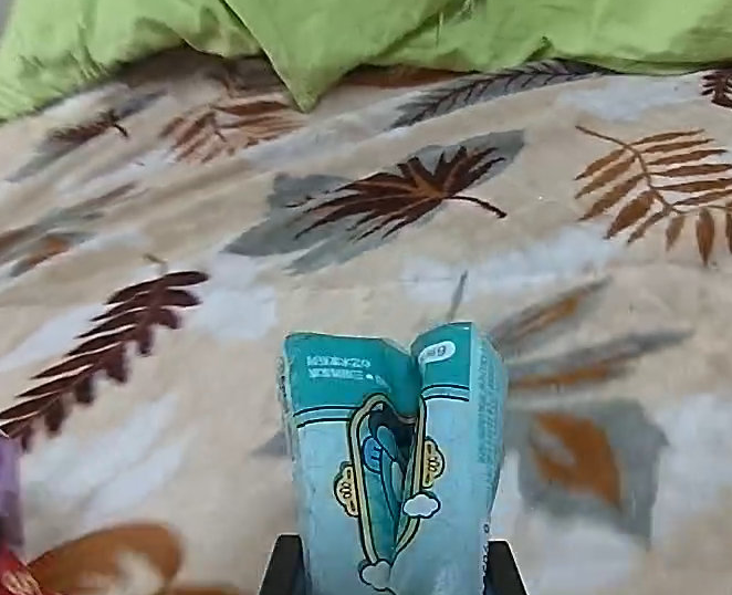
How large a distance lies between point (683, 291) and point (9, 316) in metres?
0.377

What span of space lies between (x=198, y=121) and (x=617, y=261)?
14.43 inches

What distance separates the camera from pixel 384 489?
0.108 meters

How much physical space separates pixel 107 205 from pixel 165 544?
11.78 inches

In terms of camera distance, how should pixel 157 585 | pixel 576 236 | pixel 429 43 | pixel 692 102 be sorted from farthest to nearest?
pixel 429 43, pixel 692 102, pixel 576 236, pixel 157 585

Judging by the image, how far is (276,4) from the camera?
0.500m

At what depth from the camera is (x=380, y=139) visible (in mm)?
453

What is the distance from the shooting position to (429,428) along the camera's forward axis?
11.3 cm

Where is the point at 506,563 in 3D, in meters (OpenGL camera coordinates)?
(0.024, -0.044, -0.105)

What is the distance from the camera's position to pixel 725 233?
31.2 centimetres

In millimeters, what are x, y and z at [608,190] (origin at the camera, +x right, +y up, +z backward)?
(135, 62, -361)

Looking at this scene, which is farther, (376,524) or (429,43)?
(429,43)

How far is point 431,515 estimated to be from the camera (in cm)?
10.4

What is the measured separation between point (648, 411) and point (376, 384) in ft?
0.536

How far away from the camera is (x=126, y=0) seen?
54.4 cm

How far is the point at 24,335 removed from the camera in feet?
1.187

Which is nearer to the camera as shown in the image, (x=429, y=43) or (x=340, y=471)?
(x=340, y=471)

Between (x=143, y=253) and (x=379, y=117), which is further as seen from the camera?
(x=379, y=117)

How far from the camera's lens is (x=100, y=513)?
0.251m

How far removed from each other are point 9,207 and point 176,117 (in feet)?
0.531

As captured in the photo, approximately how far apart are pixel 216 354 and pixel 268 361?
29 mm

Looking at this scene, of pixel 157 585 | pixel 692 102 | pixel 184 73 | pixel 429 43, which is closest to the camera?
pixel 157 585

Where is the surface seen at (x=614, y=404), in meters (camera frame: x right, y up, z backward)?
(0.096, -0.040, -0.247)
